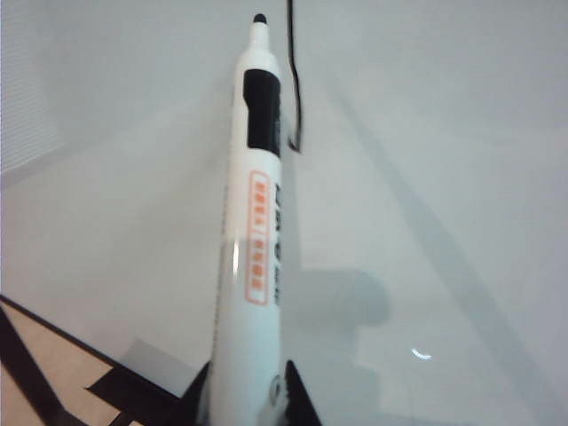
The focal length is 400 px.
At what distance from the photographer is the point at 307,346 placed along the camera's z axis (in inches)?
10.41

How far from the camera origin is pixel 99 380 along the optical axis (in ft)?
1.490

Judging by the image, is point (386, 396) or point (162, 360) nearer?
point (386, 396)

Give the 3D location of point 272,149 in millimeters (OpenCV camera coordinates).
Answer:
(-4, -16, 105)

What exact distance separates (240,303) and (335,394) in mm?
219

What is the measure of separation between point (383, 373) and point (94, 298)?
0.974 feet

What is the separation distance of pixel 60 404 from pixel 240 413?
3.069 ft

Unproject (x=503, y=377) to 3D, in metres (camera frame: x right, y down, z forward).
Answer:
(0.104, 0.081, 0.197)

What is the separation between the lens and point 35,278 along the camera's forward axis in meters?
0.453

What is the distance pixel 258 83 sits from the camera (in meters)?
0.112

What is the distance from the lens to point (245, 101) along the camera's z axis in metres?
0.110

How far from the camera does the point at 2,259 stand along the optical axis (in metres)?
0.476

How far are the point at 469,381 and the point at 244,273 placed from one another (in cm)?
17.3

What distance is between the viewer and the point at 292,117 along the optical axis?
0.590ft

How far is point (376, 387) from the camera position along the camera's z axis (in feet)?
0.822

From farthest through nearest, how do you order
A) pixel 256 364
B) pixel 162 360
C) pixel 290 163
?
pixel 162 360
pixel 290 163
pixel 256 364

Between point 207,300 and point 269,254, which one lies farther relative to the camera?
point 207,300
